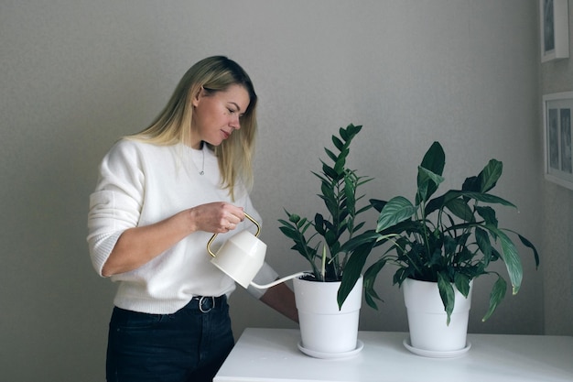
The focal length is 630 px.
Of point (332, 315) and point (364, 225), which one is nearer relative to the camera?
point (332, 315)

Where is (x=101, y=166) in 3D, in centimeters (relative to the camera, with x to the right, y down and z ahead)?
(-49, -7, 167)

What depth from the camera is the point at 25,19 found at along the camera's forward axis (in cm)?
212

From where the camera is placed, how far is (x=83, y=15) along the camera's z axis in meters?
2.09

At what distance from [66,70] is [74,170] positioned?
13.4 inches

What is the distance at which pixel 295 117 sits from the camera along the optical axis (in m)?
2.03

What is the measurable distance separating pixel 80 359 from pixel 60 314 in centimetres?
17

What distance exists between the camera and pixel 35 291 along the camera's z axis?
2.17m

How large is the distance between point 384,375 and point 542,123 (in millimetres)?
927

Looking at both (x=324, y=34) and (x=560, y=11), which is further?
(x=324, y=34)

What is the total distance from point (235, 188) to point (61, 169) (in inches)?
26.4

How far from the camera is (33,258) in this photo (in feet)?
7.12

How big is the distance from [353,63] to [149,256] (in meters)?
0.89

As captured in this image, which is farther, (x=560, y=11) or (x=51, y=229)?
(x=51, y=229)

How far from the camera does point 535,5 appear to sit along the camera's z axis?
1884 mm

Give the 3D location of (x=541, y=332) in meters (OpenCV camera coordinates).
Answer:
(0.80, 0.44, 1.96)

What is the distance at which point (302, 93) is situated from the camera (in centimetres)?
202

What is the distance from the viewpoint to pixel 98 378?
2176mm

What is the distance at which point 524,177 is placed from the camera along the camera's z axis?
1.94 m

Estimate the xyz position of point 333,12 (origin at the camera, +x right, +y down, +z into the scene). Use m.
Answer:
(0.15, -0.57, 1.98)

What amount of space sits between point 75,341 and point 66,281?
210mm
